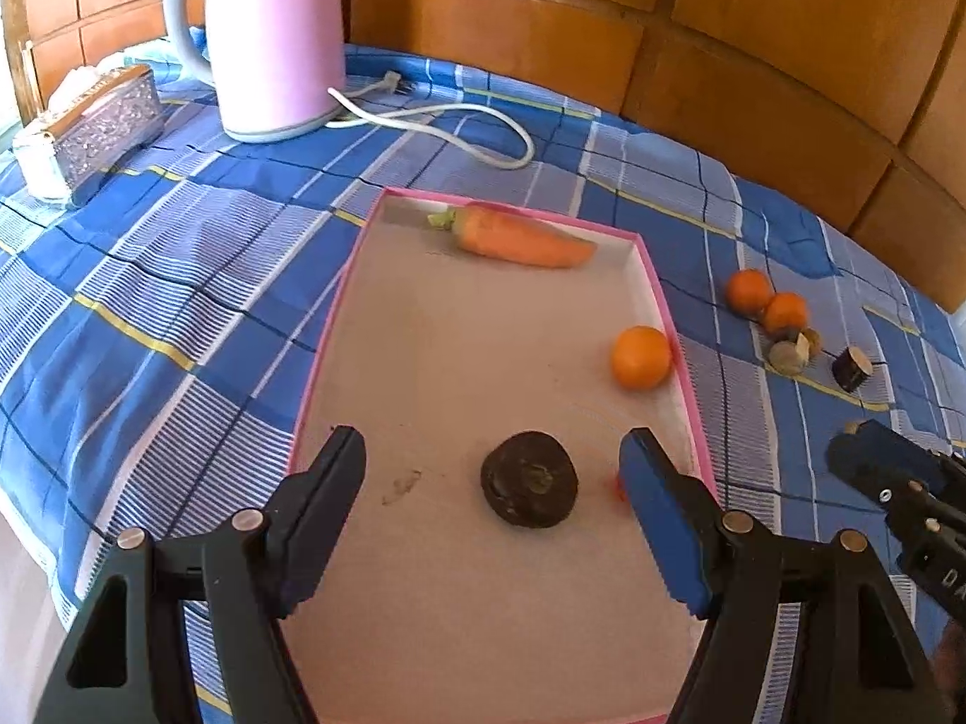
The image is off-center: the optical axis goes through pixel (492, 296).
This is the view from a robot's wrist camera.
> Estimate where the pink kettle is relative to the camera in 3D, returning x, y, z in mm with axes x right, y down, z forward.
(-194, -276, 278)
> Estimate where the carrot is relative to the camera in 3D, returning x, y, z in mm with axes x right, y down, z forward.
(-6, -55, 274)
